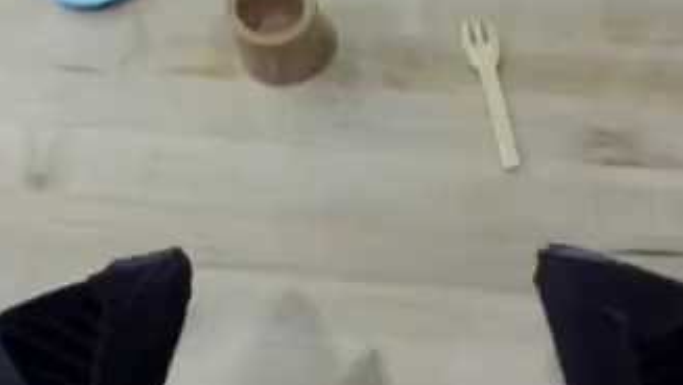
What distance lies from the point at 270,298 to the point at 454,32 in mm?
226

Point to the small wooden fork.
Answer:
[491,86]

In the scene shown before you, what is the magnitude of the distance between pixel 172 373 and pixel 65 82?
21.9 cm

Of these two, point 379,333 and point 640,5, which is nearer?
point 379,333

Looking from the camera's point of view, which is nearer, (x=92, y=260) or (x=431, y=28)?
(x=92, y=260)

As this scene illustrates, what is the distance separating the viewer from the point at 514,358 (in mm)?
469

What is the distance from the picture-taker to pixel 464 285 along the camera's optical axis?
484 millimetres

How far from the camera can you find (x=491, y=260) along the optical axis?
488 mm

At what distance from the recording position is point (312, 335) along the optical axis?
47.9 centimetres

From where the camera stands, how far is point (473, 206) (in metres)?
0.500

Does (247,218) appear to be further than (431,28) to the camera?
No

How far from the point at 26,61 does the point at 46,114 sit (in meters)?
0.045

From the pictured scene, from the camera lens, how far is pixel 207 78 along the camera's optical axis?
53.8cm

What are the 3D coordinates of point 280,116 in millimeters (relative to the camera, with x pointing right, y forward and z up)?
(-41, 526, 52)

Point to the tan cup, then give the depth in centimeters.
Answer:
[280, 26], 51.6 centimeters

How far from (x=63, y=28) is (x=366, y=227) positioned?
264mm

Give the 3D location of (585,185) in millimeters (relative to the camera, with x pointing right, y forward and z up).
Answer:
(161, 501, 5)

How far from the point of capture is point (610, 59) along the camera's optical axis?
1.735 ft

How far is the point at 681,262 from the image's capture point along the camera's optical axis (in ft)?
1.584
